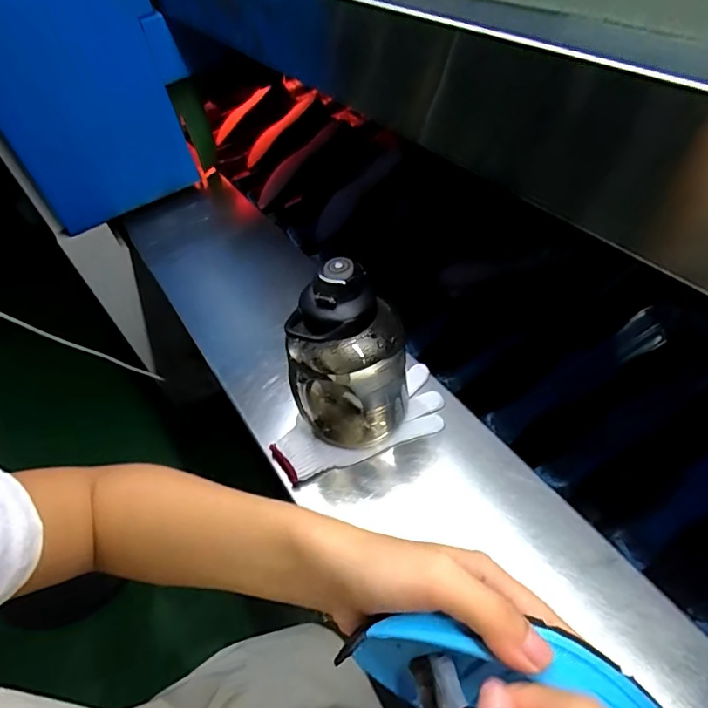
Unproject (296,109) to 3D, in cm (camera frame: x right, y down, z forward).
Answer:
(-14.9, -63.7, 128.8)

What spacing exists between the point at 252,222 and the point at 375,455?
0.68 m

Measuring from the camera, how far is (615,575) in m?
0.48

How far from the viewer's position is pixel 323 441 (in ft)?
1.96

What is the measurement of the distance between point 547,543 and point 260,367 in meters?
0.43

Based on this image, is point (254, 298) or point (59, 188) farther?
point (59, 188)

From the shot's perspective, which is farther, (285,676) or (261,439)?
(261,439)

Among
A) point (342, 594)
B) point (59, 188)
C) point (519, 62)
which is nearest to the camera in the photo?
point (342, 594)

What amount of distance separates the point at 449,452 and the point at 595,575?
0.18m

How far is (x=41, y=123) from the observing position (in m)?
0.78

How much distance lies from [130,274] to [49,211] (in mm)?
216

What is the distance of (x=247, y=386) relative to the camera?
69.5 centimetres

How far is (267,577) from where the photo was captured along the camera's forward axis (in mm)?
265

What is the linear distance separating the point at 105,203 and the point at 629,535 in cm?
101.0

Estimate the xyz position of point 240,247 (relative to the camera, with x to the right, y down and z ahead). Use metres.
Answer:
(-0.218, -0.204, 0.944)

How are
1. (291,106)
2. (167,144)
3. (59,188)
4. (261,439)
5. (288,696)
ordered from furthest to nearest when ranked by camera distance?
(291,106)
(167,144)
(59,188)
(261,439)
(288,696)

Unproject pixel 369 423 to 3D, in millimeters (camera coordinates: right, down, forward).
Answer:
(18, 82, 589)

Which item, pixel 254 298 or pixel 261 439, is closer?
pixel 261 439

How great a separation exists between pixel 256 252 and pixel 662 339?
68.2 cm

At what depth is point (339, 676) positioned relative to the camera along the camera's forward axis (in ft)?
1.55

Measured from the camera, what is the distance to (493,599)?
20.8 cm

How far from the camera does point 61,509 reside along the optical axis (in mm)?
291

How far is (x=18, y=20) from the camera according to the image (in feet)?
1.77
